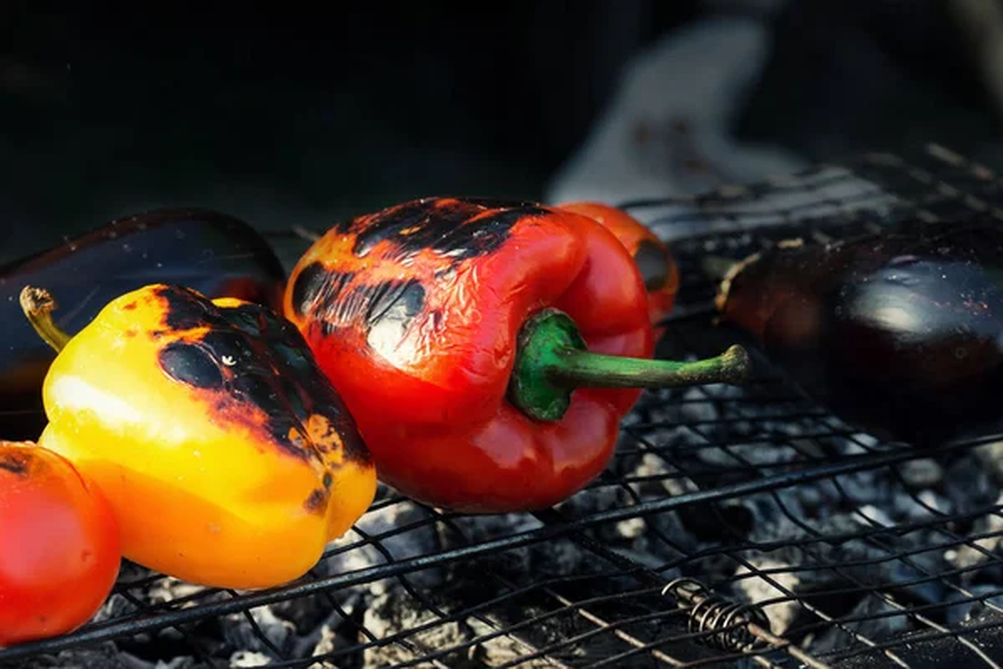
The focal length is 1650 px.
Query: How far off is the yellow bell pepper @ (206,435) from the green pepper stem @ (585,368), in inches? Format: JSON
Result: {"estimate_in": 4.3}
Query: How far off is the red tomato @ (641,253) from the spot at pixel (465,388), in inches? Format: JSON
Result: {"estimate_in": 5.4}
Query: How far off is the spot at pixel (498,352) from the spot at pixel (186,226), in inches? Format: JSON
Result: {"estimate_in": 5.5}
